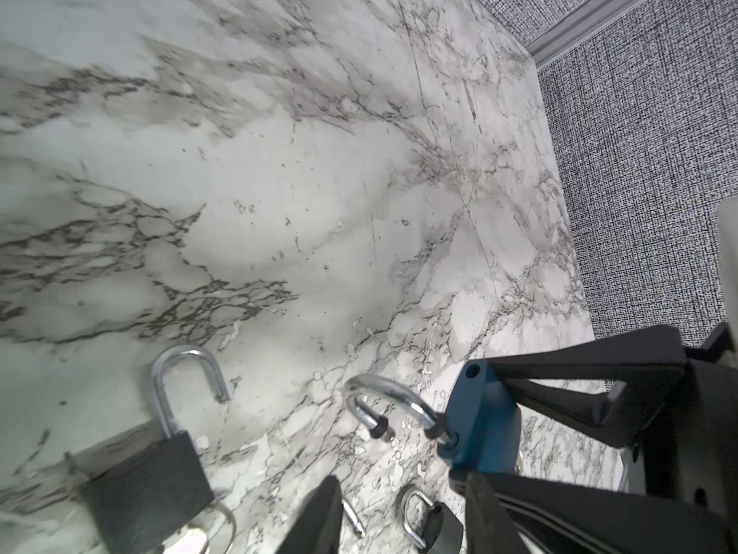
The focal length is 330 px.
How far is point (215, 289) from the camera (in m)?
0.15
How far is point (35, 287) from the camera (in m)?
0.11
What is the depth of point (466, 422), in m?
0.14
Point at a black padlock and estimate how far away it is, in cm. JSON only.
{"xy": [438, 544], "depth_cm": 21.2}
